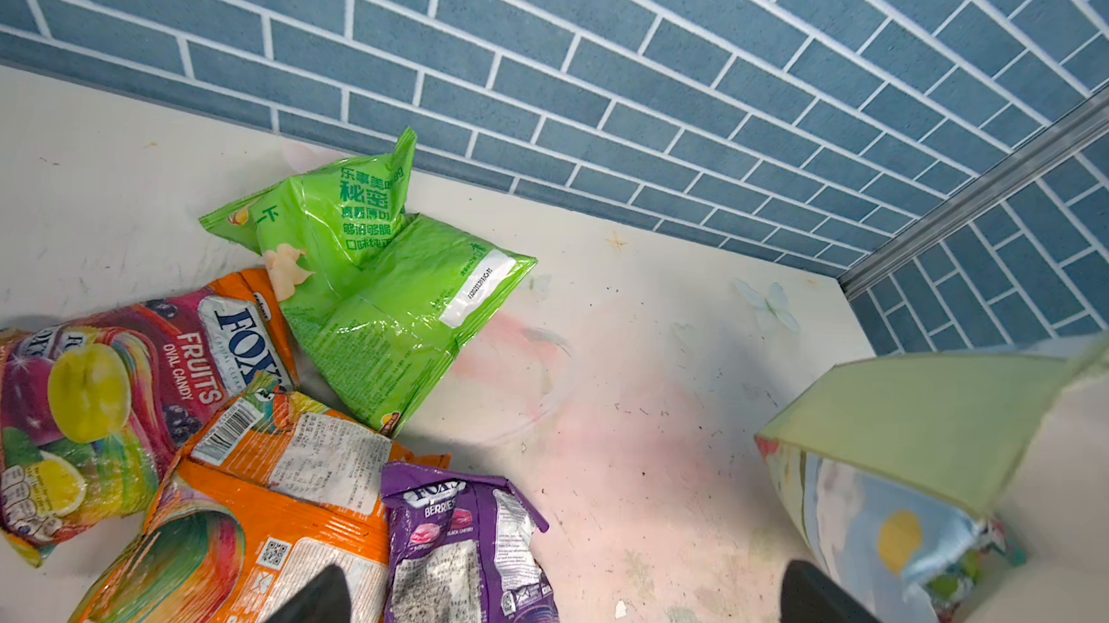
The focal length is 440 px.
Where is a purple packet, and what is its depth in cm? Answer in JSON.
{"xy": [456, 565], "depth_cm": 25.4}
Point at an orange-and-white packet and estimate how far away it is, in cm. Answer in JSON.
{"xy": [272, 497], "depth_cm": 23.6}
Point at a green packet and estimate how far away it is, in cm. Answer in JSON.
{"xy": [374, 281], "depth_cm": 29.7}
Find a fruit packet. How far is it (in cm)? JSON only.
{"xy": [102, 403], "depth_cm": 23.0}
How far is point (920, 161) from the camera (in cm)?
59.2
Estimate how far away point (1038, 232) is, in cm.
58.7
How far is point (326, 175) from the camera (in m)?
0.31
